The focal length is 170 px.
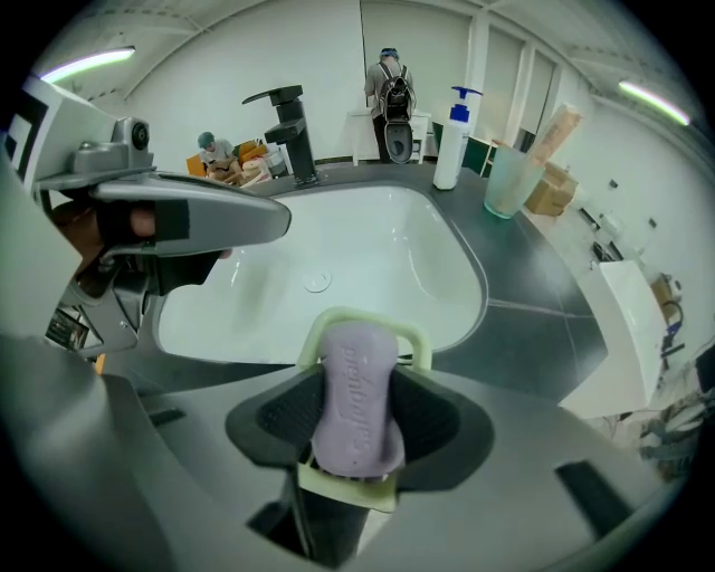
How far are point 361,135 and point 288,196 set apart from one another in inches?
86.32

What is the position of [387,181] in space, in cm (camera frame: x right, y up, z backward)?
(5.6, 19.2, -28.8)

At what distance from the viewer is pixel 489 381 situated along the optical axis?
0.099 meters

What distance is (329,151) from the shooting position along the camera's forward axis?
216.4 centimetres

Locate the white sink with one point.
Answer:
[369, 247]

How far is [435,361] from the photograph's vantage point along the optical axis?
0.375 ft

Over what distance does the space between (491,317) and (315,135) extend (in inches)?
115.23

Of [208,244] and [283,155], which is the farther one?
[283,155]

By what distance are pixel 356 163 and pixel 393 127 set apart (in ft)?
2.627

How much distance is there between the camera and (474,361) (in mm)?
111

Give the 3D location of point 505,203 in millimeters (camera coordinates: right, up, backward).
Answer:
(223, 119, -191)

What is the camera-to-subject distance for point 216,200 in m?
0.058

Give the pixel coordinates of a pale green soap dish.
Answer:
(349, 488)

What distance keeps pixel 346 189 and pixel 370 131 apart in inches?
85.47

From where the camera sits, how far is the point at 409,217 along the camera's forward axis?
282 mm

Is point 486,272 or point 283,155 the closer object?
point 486,272

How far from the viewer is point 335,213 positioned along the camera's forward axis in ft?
0.953

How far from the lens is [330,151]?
2164 millimetres

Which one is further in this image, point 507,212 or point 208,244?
point 507,212
